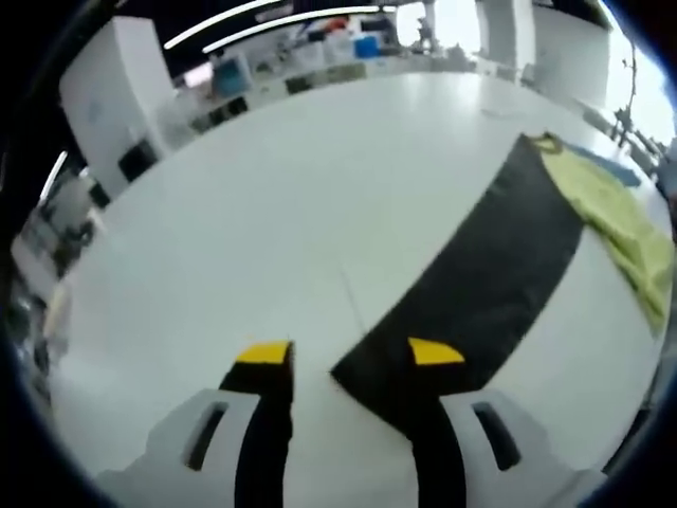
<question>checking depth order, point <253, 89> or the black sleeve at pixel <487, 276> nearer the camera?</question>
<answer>black sleeve at pixel <487, 276></answer>
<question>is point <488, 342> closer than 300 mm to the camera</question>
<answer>yes</answer>
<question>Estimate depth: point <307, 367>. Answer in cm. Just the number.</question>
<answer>14.2</answer>
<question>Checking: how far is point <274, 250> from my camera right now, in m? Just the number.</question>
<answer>0.217</answer>
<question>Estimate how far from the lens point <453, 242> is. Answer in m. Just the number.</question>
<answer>0.185</answer>
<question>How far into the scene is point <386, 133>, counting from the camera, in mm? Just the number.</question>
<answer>339</answer>
